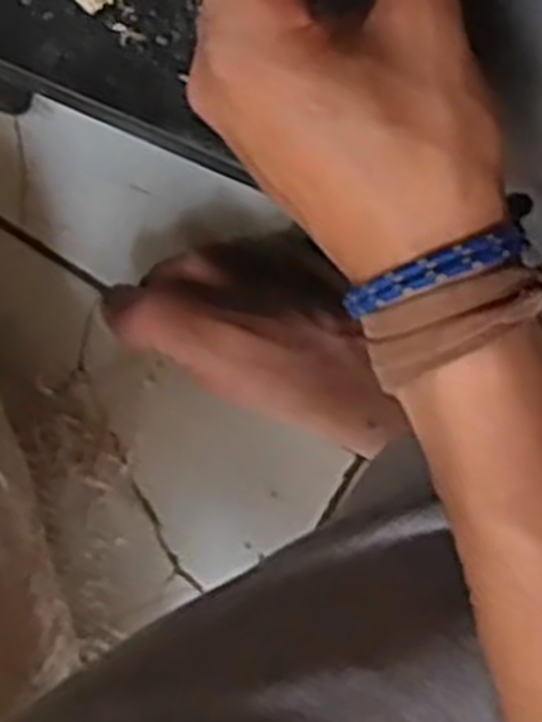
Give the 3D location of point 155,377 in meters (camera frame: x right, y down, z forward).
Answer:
(-0.053, 0.006, 0.509)

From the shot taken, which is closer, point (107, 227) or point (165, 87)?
point (165, 87)

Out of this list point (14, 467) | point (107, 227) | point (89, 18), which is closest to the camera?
point (89, 18)

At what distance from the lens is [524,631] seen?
0.291 metres

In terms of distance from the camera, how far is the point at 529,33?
0.416 metres

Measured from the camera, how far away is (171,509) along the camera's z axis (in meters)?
0.516

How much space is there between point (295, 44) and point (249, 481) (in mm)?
284

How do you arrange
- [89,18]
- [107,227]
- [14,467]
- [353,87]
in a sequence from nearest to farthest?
[353,87] → [89,18] → [14,467] → [107,227]

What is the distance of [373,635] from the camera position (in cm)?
32.2

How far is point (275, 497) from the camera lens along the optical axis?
522 mm

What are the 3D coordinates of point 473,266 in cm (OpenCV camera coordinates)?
(5.2, -2.5, 28.5)

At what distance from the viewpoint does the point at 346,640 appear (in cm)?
32.1

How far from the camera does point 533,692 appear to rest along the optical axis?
0.957ft

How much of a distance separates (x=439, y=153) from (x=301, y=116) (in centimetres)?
3.7

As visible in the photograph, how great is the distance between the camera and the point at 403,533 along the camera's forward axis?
0.351 m

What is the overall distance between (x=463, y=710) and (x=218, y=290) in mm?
203

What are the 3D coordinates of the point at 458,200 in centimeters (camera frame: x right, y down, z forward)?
(4.9, -4.2, 28.5)

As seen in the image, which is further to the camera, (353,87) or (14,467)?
(14,467)

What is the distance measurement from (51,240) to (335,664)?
0.269 m

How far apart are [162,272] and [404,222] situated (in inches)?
7.91

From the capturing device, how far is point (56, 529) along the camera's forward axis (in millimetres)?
476

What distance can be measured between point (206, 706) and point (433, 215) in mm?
140
